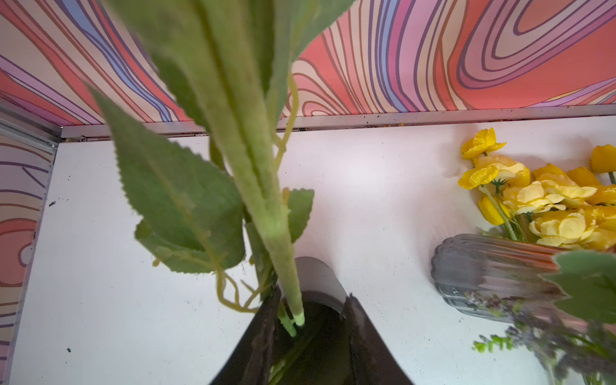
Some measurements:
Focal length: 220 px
Using the tall yellow flower seen at [563, 229] as the anchor, which vertical direction in the image is the yellow bloom seen at [482, 143]? Choose up or down.
A: up B: down
A
Sideways direction to move the gripper away from the tall yellow flower seen at [563, 229]?
A: right B: left
B
To come in line with the gripper, should the yellow bloom seen at [482, 143] be moved right or left in this photo?
A: left B: right
A
If we drive the gripper forward 14 centimeters, do the fingertips stop short of the point where they'd be even with the yellow bloom seen at [482, 143]?
A: No B: Yes
B
